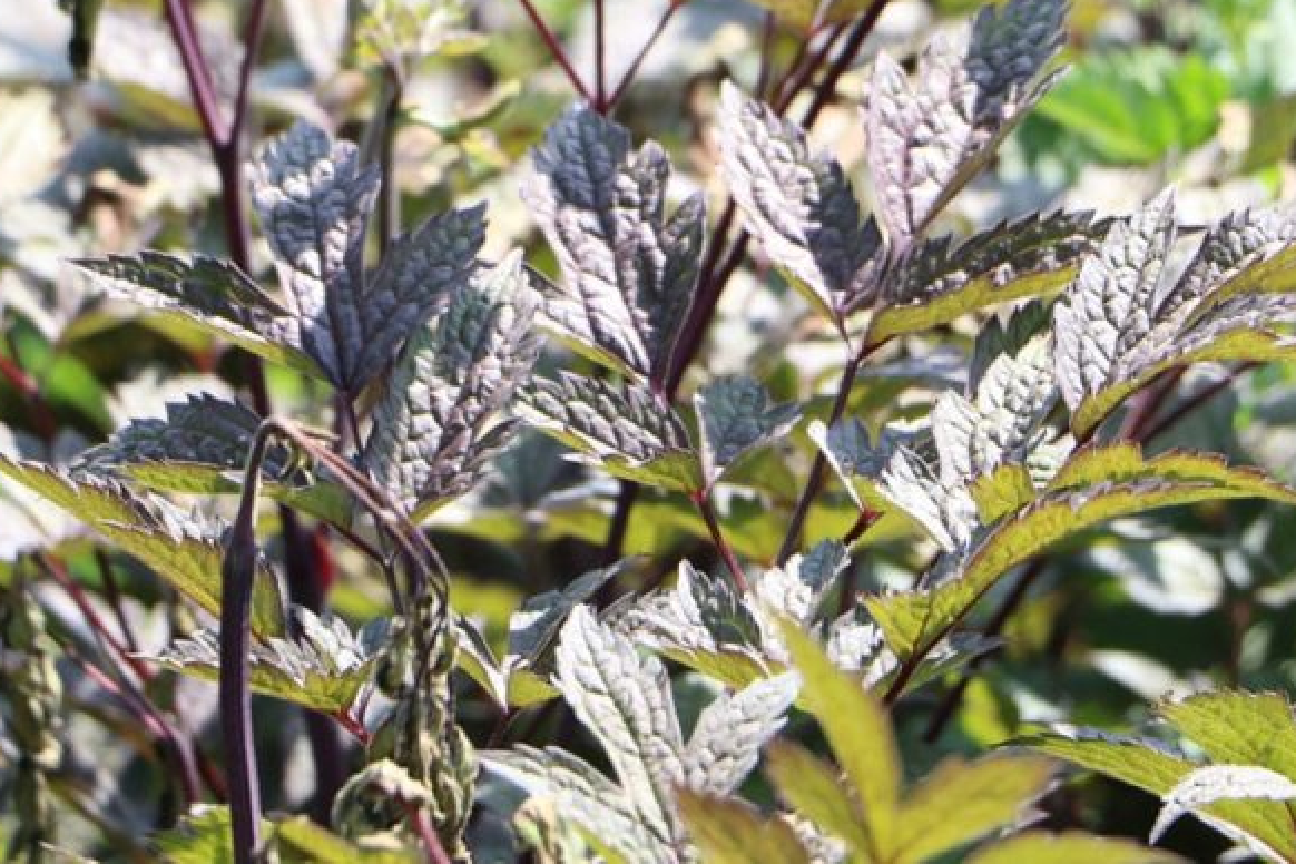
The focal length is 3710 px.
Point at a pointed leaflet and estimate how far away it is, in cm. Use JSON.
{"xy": [1049, 533], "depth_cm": 58.9}
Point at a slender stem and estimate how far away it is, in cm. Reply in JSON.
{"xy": [851, 50], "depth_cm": 67.8}
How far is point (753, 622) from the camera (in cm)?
61.2
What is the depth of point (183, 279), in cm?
63.5
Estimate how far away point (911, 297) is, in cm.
63.9
